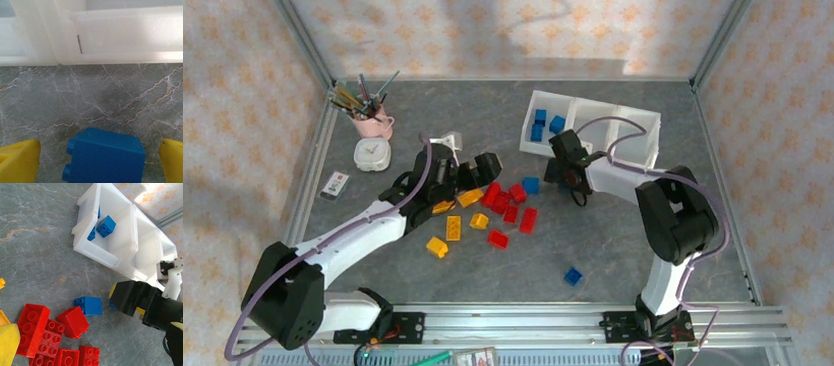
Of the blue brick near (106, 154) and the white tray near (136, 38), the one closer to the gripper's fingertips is the blue brick.
